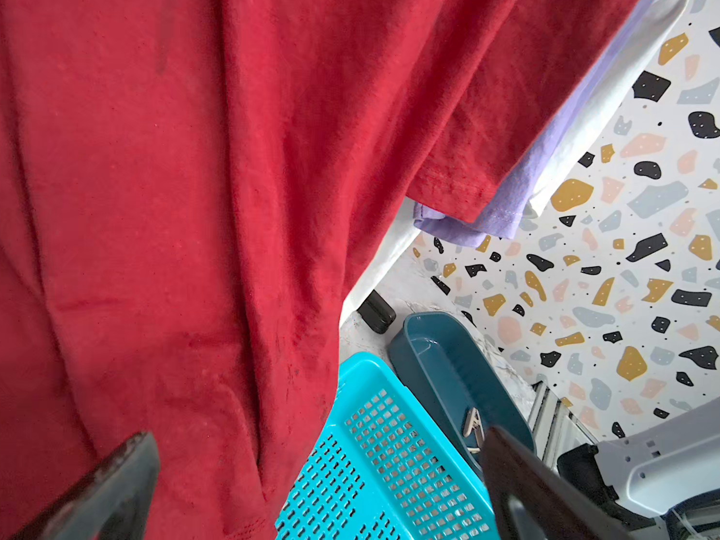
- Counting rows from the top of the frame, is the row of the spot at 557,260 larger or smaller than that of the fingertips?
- Smaller
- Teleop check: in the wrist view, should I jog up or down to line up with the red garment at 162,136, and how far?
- Up: 2.8 inches
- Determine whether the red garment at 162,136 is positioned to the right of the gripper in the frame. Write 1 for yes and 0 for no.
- 0
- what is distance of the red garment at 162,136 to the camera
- 5.0 inches
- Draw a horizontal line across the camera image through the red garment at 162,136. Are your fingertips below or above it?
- Below
